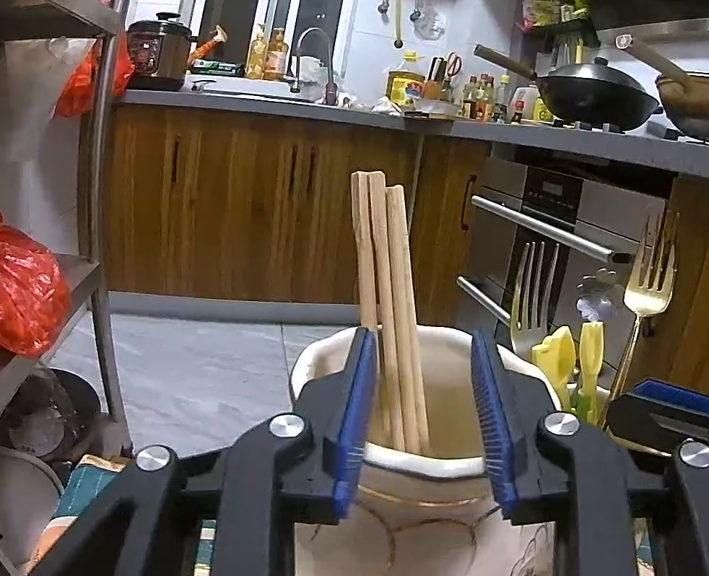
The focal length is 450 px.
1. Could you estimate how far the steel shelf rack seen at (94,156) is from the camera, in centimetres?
Approx. 65.3 cm
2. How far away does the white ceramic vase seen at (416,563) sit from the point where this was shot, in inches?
Approx. 4.3 in
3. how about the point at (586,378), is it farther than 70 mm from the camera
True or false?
True
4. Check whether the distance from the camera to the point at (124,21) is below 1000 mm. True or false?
True
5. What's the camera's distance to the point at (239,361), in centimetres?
Approx. 136.1 cm
